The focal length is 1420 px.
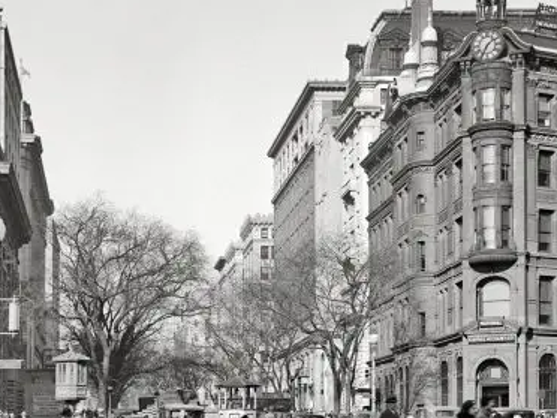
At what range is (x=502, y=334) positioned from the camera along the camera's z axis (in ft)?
236

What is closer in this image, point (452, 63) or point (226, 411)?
point (226, 411)

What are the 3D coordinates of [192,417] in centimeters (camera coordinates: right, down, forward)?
(-321, 777, 5269)

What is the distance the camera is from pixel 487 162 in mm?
73264

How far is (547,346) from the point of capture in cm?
7224

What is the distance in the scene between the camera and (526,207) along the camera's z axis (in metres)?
72.7

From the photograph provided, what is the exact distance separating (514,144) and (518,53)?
15.1ft

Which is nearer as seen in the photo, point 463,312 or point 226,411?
point 226,411

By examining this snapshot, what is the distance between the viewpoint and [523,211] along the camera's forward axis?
72.6 metres

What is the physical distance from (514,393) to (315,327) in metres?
13.2

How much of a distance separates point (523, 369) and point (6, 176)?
92.1 feet

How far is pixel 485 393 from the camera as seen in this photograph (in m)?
73.1

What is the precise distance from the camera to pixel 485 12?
7952 cm

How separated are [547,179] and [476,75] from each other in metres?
6.47

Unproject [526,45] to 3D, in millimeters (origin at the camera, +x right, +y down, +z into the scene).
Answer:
(12441, -8194, 71808)

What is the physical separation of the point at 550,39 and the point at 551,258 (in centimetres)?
1131

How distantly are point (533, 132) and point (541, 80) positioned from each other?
2.73 meters

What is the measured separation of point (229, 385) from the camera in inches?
2819

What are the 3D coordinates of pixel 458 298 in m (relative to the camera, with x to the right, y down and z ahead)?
(9.73, 4.85, 76.72)

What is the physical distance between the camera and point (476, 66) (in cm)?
7353

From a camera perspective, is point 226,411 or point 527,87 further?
point 527,87
